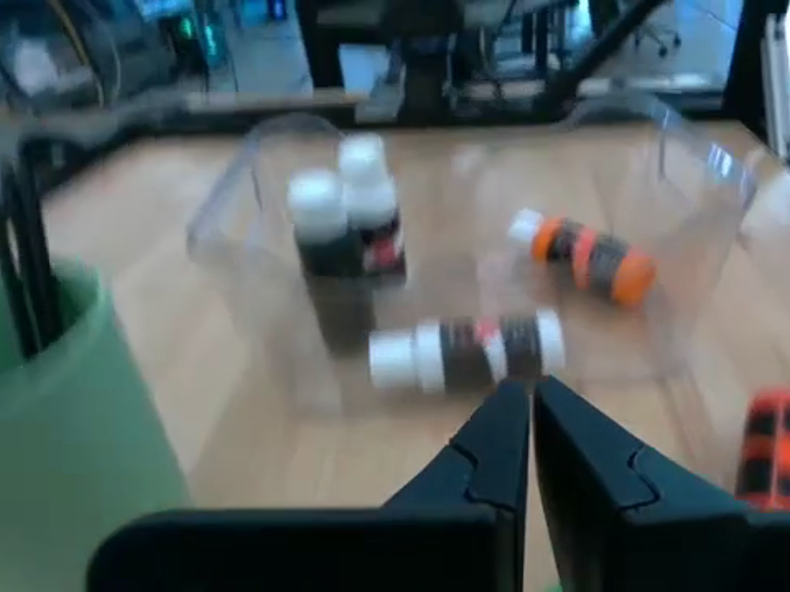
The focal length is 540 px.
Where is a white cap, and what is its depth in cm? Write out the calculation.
Position in the image: (315, 206)
Edges: (289, 210), (341, 197)
Apparent span = sqrt((341 - 289)^2 + (210 - 197)^2) = 54 px
Physical span: about 2.6 cm
Depth = focal length * physical span / apparent span = 540 * 2.6 / 54 = 26.0 cm
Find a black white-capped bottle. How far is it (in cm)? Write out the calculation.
Position in the image: (369, 189)
Edges: (350, 213), (397, 205)
Apparent span = sqrt((397 - 350)^2 + (213 - 205)^2) = 48 px
Physical span: about 2.5 cm
Depth = focal length * physical span / apparent span = 540 * 2.5 / 48 = 28.1 cm
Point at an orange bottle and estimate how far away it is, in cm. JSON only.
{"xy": [553, 239], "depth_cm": 34.8}
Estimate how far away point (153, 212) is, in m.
0.472
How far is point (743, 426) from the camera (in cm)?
25.2
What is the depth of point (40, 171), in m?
0.525
